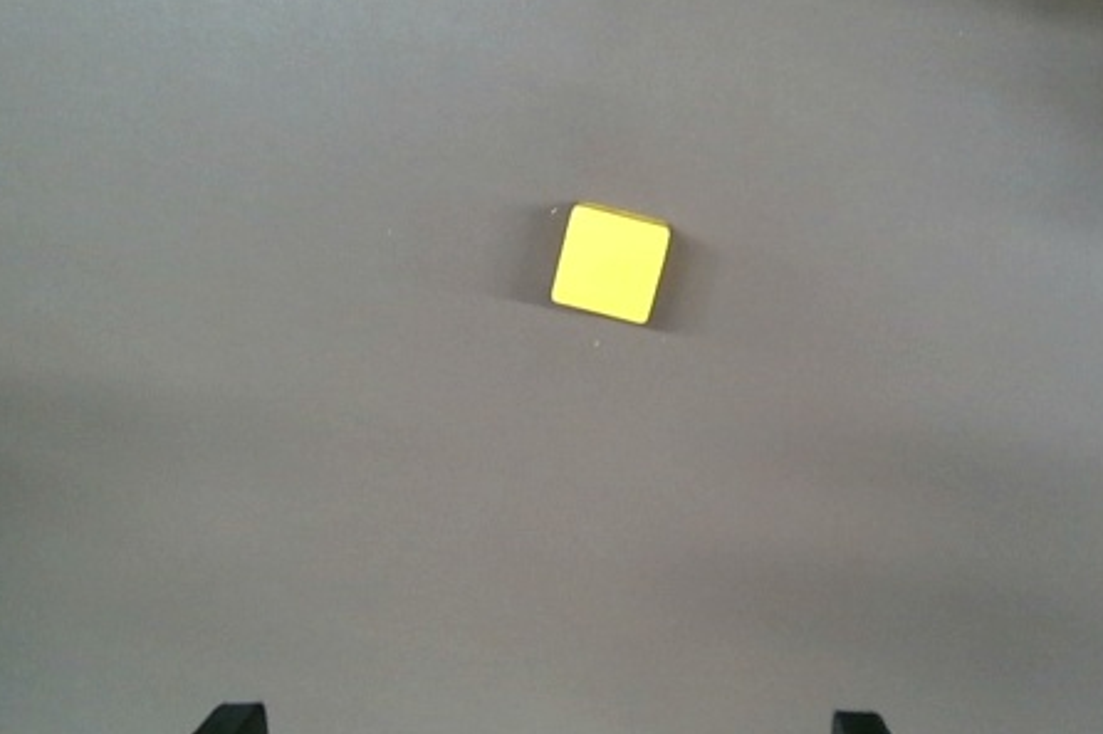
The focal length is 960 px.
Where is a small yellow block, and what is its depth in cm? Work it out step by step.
Position in the image: (612, 253)
Endpoints: (561, 250), (659, 274)
Size in pixels = sqrt((659 - 561)^2 + (274 - 250)^2) = 101 px
True size: about 5.0 cm
Distance from the camera = focal length * true size / size in pixels = 960 * 5.0 / 101 = 47.5 cm
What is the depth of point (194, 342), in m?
0.539
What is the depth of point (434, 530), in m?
0.563
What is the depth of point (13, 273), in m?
0.532
